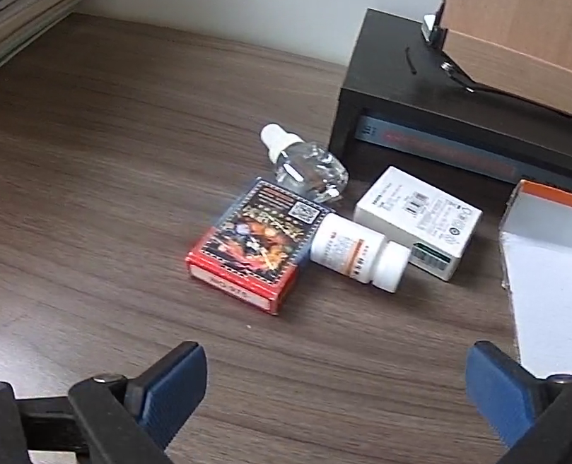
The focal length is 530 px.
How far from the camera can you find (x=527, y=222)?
37.2 centimetres

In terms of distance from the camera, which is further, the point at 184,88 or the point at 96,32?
the point at 96,32

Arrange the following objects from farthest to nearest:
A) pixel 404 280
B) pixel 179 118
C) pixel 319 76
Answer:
1. pixel 319 76
2. pixel 179 118
3. pixel 404 280

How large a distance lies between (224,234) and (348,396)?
0.120 metres

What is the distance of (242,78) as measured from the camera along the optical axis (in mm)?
502

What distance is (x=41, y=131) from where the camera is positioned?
397mm

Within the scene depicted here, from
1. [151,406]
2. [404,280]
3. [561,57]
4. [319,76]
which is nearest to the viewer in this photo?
[151,406]

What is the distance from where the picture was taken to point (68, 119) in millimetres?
414

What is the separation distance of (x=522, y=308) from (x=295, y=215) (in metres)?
0.165

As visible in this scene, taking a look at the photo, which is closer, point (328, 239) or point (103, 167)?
point (328, 239)

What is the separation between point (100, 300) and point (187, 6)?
39.9cm

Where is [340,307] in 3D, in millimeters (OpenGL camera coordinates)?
(32, -45, -313)

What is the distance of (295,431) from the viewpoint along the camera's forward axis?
0.251 meters

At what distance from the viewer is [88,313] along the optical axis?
11.11 inches

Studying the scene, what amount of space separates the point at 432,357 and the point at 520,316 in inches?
3.06

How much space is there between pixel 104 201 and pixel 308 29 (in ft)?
1.038

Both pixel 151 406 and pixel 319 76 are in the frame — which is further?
pixel 319 76

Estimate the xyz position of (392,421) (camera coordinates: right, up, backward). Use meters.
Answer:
(0.054, -0.100, -0.260)

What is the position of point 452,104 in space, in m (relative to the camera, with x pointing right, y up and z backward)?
(0.121, 0.094, -0.366)

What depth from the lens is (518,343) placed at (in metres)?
0.307

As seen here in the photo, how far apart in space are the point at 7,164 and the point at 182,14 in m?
0.298

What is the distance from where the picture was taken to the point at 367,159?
43.0 cm

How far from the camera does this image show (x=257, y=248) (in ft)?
1.024
